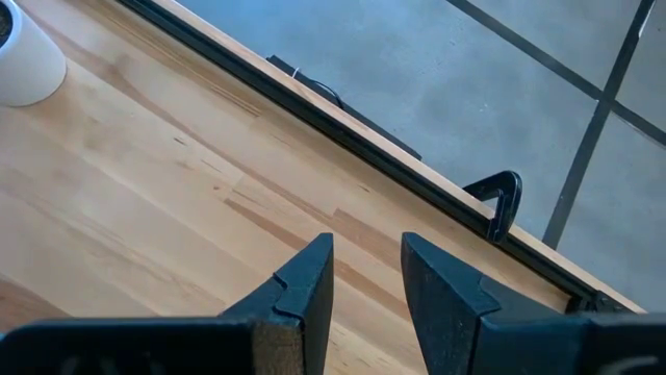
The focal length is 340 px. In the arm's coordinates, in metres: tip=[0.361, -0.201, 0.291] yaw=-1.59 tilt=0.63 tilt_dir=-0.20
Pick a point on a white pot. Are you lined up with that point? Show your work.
White pot: pixel (33, 63)
Going straight down, the gripper lands at: (315, 269)
Error right in the image: about -0.304 m
Error up in the image: about 0.208 m
Image right, in the arm's axes = (cos(yaw), sin(yaw)) = (cos(-1.59), sin(-1.59)) = (-0.019, -1.000)
Image up, in the arm's axes = (-sin(yaw), cos(yaw)) = (1.000, -0.019)
Move = error right * image right + error up * image up = -0.304 * (-0.019, -1.000) + 0.208 * (1.000, -0.019) = (0.214, 0.300) m
New position = tip + move = (0.361, -0.201) + (0.214, 0.300) = (0.575, 0.099) m
Length of the move = sqrt(0.214^2 + 0.300^2) = 0.369 m
Lined up (within 0.02 m)? 0.369 >= 0.02, so no
